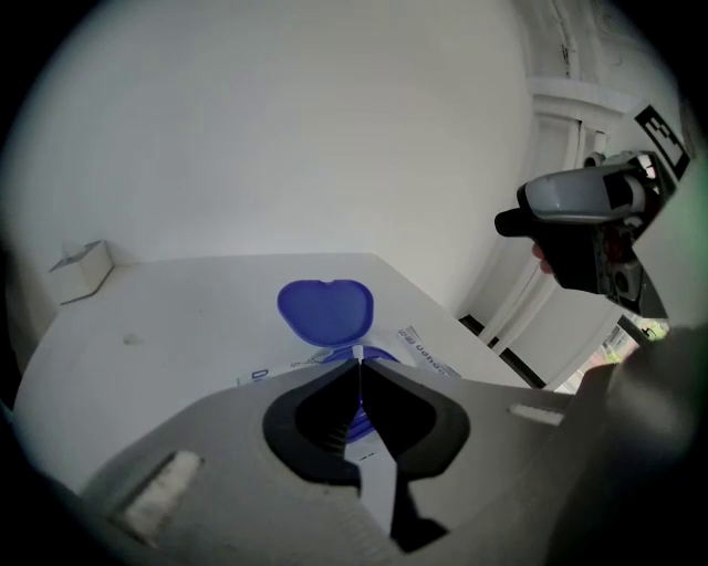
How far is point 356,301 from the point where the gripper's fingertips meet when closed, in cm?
9.0

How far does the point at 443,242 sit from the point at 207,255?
2.685 ft

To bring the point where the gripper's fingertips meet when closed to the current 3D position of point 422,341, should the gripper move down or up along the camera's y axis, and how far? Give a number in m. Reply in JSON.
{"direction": "down", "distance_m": 0.039}

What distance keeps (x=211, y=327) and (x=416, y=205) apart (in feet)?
1.933

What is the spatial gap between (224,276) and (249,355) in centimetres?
18.5

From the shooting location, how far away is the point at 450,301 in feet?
3.586

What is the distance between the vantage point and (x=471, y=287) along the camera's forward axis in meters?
1.187

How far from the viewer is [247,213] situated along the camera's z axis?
11.97 inches

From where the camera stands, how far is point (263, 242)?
35.4 cm

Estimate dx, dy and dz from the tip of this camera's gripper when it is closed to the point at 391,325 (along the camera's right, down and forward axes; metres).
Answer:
(0.049, 0.017, 0.141)

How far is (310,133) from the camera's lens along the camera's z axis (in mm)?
269

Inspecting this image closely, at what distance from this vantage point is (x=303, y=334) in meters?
0.139

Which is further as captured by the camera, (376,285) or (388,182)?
(388,182)

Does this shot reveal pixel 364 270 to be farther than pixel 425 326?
Yes

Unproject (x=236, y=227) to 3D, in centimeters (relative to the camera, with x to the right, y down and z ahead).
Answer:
(-25.5, -11.5, 30.6)

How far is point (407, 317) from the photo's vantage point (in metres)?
0.278

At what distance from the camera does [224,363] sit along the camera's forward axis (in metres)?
0.143

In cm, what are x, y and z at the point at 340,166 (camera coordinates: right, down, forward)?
(-3.3, -26.1, 33.7)

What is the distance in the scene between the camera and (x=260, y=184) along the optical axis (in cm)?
28.5

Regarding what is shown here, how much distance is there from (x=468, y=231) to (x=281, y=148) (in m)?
0.857

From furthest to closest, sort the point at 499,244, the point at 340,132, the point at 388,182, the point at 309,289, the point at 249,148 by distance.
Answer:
1. the point at 499,244
2. the point at 388,182
3. the point at 340,132
4. the point at 249,148
5. the point at 309,289

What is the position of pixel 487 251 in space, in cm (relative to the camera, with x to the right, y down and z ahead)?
(93.2, -20.3, 98.4)

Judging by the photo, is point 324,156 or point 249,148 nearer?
point 249,148

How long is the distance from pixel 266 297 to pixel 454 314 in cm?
150.0

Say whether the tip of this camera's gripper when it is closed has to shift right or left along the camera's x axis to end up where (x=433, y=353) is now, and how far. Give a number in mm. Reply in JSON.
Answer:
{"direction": "right", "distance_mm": 105}

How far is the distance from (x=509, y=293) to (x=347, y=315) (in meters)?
1.520

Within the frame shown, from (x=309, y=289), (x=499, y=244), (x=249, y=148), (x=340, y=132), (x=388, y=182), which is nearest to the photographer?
(x=309, y=289)
